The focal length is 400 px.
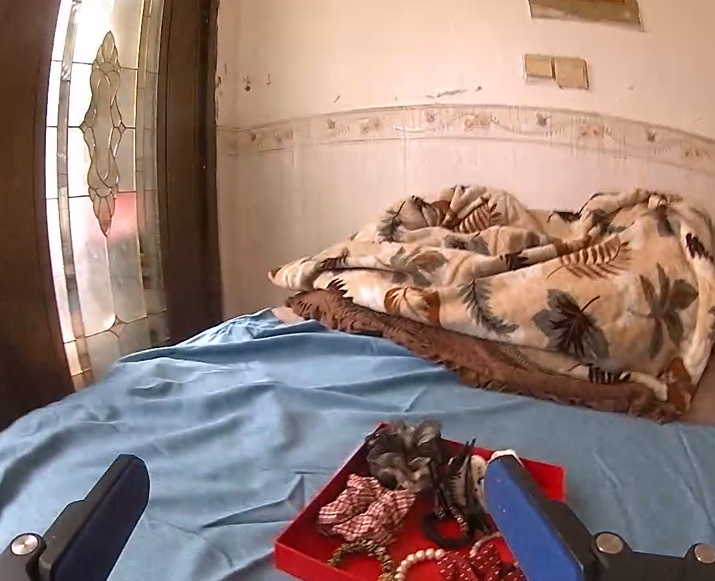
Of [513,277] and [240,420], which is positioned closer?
[240,420]

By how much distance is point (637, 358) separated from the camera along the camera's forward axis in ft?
1.828

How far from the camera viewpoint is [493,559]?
25.2 centimetres

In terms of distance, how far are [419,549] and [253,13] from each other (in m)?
1.560

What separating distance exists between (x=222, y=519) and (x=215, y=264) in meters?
1.040

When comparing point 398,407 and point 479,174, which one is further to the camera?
point 479,174

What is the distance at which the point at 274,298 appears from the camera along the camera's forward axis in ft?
4.259

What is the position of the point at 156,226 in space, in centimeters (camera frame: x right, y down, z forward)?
(-57.8, -20.1, 105.2)

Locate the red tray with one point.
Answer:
(360, 578)

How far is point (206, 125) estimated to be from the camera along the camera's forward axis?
1.155 meters

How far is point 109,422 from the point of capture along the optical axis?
1.487 ft

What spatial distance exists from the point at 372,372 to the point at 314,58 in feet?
3.232

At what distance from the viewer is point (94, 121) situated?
2.659ft

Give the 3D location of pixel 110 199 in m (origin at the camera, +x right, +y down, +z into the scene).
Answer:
(-0.646, -0.265, 0.898)

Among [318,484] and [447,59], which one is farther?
[447,59]

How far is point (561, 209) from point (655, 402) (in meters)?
0.513

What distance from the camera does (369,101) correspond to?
1.057 m

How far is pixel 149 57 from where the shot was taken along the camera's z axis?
3.012 feet
